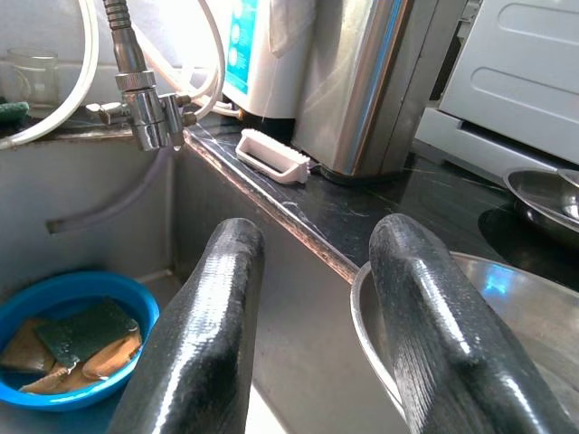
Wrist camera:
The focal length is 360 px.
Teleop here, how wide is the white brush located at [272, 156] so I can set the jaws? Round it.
about 4 cm
